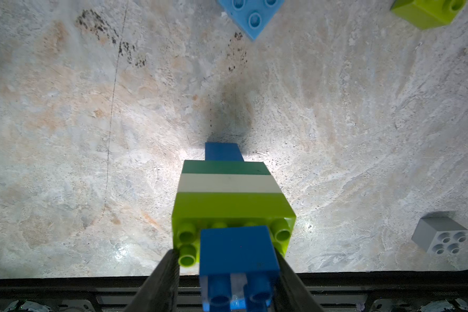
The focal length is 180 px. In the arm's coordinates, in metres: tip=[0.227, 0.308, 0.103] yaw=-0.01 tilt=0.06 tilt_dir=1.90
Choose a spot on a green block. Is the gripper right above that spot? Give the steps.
Green block: at (428, 13)
Going straight down, the gripper lands at: (220, 258)
Error right in the picture ≈ 0.139 m
Error up in the picture ≈ 0.120 m
Picture right, in the arm's axes = (cos(yaw), sin(yaw)) = (cos(-0.01), sin(-0.01)) = (1.000, -0.010)
Picture up, in the arm's axes = (-sin(yaw), cos(yaw)) = (0.010, 1.000)
Move = error right * picture right + error up * picture up = 0.139 * (1.000, -0.010) + 0.120 * (0.010, 1.000) = (0.140, 0.119) m
New position = tip + move = (0.227, 0.308) + (0.140, 0.119) = (0.367, 0.427) m
Distance to move = sqrt(0.140^2 + 0.119^2) = 0.184 m
Lined up (within 0.02 m)? 0.184 >= 0.02, so no
